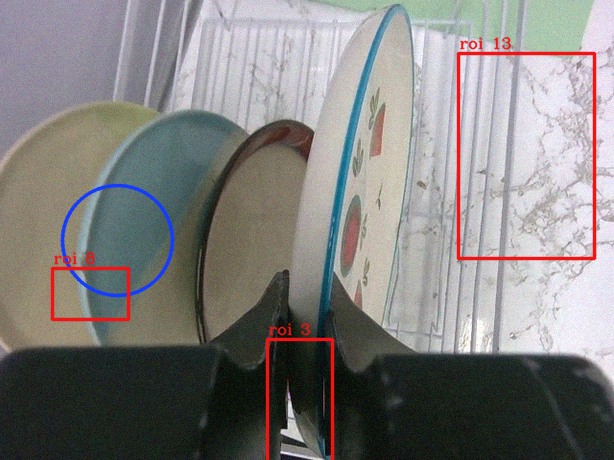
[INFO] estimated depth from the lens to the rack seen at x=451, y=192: 36.9 centimeters
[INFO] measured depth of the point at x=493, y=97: 37.0 centimeters
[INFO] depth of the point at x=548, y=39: 36.8 centimeters
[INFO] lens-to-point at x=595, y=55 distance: 36.1 centimeters
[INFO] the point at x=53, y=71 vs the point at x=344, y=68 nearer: the point at x=344, y=68
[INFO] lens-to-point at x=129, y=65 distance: 40.8 centimeters
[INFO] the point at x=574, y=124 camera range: 35.9 centimeters
